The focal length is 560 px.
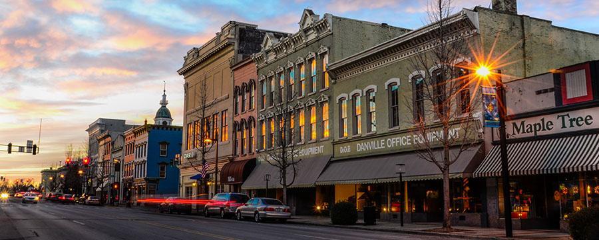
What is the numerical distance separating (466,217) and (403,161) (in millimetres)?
4474

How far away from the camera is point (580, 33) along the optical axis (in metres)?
28.8

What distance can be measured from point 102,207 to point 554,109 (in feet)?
165

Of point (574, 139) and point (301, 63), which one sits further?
point (301, 63)

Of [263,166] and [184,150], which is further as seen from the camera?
[184,150]

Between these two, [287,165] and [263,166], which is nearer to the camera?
[287,165]

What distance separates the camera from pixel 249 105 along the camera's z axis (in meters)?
47.2

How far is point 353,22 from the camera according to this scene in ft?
123

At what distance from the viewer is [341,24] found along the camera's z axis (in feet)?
121

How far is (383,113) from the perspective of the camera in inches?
1220

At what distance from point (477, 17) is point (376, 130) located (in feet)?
29.0

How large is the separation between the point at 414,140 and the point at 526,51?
674cm

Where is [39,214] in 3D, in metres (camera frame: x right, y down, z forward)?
(-16.62, 6.02, 36.03)

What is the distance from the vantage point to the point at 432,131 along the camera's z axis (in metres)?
27.6

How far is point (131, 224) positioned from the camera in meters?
25.2

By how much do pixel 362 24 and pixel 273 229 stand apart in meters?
19.4

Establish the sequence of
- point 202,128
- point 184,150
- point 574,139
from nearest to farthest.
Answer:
point 574,139 < point 202,128 < point 184,150

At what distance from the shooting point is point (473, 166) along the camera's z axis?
24.5m

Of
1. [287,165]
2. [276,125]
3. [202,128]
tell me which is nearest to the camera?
[287,165]

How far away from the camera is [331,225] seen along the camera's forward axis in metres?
27.7

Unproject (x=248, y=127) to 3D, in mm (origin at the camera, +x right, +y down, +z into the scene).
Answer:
(-4241, 638, 46938)

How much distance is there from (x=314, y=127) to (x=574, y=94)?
19.5 meters

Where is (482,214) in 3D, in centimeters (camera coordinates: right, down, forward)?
(797, 409, 2448)
